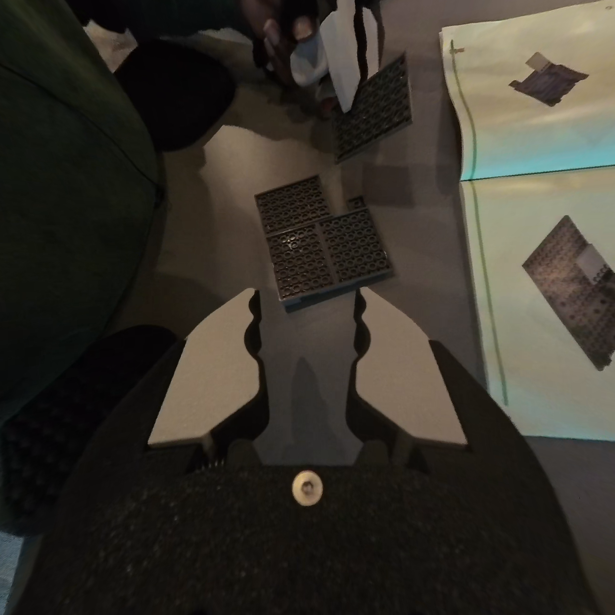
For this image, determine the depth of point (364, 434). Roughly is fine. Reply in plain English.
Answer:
From the look of it, point (364, 434) is 3 in from the camera.
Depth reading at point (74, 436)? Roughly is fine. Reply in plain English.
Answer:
From the viewpoint of this photo, point (74, 436) is 8 in away.
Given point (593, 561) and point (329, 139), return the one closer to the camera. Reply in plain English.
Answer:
Depth-wise, of point (593, 561) and point (329, 139), the nearer is point (593, 561).
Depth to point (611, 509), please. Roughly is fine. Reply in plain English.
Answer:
Point (611, 509) is at a depth of 6 in.
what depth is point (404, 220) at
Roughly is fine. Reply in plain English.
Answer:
From the lens, point (404, 220) is about 9 in away.
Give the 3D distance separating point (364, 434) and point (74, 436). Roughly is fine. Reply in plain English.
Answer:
The straight-line distance between point (364, 434) and point (74, 436) is 10 in.
